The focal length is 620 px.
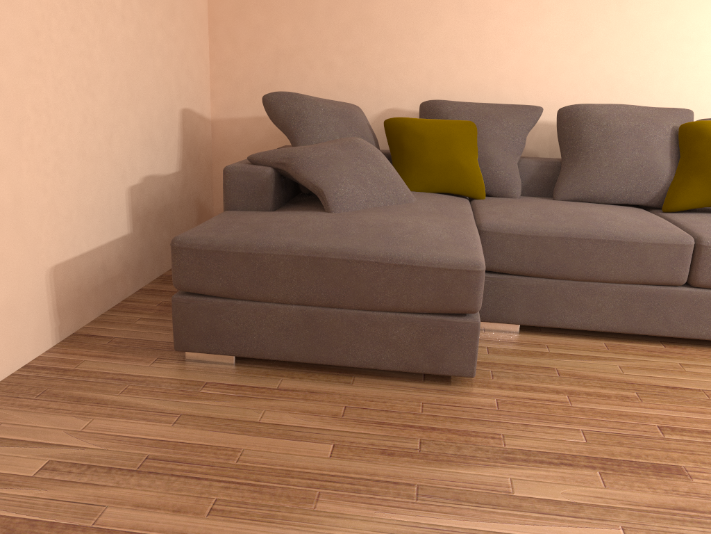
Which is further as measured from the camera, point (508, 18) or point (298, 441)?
point (508, 18)

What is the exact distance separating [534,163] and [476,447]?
2218 millimetres

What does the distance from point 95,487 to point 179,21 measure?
9.68 feet

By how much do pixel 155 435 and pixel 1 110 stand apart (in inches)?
53.0

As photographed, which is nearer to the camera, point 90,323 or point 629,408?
point 629,408

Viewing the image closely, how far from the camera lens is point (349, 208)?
9.47ft

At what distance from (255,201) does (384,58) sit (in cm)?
170

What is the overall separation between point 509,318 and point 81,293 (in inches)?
81.7

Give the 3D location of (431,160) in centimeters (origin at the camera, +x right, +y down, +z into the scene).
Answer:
(44, -62, 357)

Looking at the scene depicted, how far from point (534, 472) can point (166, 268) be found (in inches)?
105

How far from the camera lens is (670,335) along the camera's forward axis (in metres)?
2.96

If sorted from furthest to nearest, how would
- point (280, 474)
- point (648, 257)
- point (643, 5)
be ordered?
point (643, 5)
point (648, 257)
point (280, 474)

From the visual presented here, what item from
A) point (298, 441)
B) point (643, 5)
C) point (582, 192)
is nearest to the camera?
point (298, 441)

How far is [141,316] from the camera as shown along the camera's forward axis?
123 inches

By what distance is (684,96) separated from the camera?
3985mm

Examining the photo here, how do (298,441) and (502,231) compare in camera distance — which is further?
(502,231)

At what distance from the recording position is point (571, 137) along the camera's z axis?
3.64 meters

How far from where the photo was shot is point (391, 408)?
7.59 ft

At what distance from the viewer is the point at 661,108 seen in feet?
11.9

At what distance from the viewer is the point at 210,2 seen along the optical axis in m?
4.22

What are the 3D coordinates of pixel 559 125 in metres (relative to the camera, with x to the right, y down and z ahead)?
(1.23, -0.85, 3.73)

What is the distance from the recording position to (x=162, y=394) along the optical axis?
2353 millimetres

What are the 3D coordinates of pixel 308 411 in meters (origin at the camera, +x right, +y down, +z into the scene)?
(-0.17, 0.53, 2.27)
